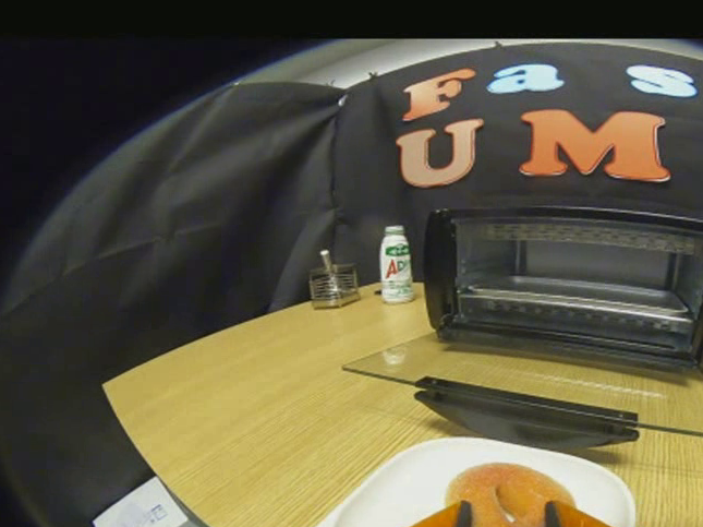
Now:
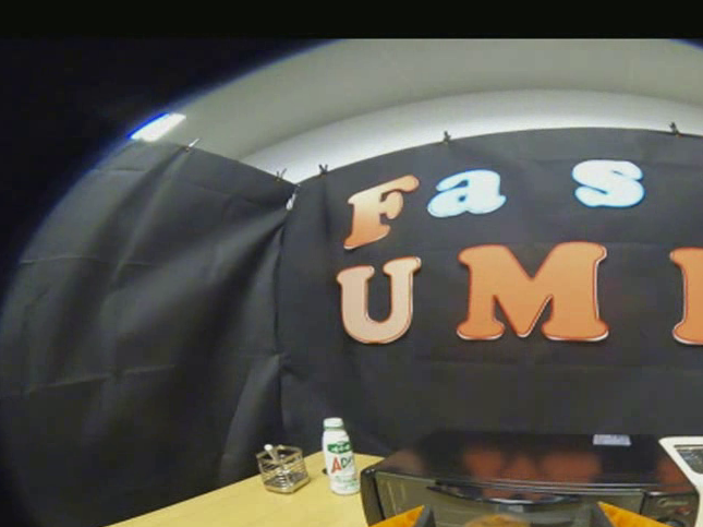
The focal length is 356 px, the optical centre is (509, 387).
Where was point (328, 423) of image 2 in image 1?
[388, 230]
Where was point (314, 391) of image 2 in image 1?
[369, 227]
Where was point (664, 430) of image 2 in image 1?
out of view
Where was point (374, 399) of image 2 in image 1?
hidden
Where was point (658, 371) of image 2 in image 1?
out of view
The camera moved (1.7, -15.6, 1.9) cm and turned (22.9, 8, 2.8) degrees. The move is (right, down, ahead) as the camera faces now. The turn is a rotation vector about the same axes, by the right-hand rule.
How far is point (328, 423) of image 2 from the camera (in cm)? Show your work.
Match in image 1: (388, 230)
Lens distortion: too large to triangulate
Depth by eye ≈ 56.4 cm
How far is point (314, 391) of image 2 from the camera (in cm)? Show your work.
Match in image 1: (369, 227)
Lens distortion: too large to triangulate
Depth by eye ≈ 98.1 cm
